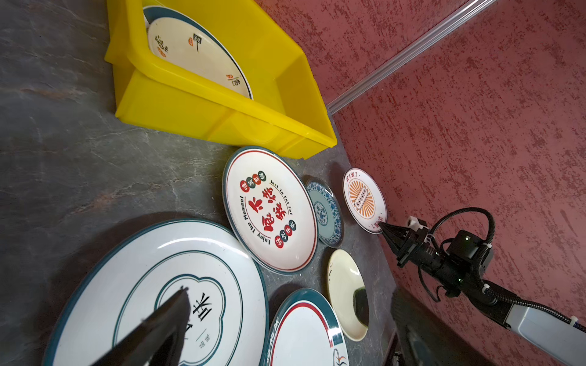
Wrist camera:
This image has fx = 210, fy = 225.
Q: I need the teal-rimmed plate at pixel column 306, row 338 at the plastic bin at pixel column 168, row 99. Do I move it left or right in the picture?
A: Left.
Q: camera-relative depth of the plastic bin at pixel column 168, row 99 versus the teal-rimmed plate at pixel column 306, row 338: closer or farther?
A: Closer.
Q: Down or up: in the picture, where is the teal-rimmed plate at pixel column 306, row 338 compared with the plastic bin at pixel column 168, row 99?
A: Down.
